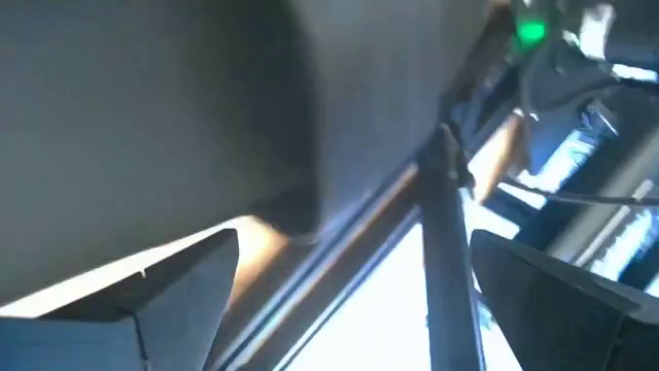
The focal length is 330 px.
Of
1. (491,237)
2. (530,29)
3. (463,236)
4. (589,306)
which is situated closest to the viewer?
(589,306)

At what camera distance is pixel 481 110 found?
221 mm

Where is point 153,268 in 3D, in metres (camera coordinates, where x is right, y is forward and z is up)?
(-0.037, 0.070, -0.018)

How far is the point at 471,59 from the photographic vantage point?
0.677 feet

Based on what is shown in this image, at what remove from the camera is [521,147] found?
30.8 centimetres

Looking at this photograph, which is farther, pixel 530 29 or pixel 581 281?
pixel 530 29

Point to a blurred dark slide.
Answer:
(154, 113)

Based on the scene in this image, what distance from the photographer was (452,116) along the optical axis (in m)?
0.21

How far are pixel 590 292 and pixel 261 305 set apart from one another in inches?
7.16

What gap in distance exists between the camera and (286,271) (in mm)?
210

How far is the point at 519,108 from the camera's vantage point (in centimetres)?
25.0

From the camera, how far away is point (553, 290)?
70 mm

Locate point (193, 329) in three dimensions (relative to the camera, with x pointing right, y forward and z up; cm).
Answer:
(-2.9, 7.2, -3.1)

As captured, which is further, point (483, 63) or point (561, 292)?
point (483, 63)

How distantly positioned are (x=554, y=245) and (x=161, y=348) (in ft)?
1.47

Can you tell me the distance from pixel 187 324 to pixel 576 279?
81 mm

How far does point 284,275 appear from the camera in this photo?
0.21m

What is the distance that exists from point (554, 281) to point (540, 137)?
0.907 ft
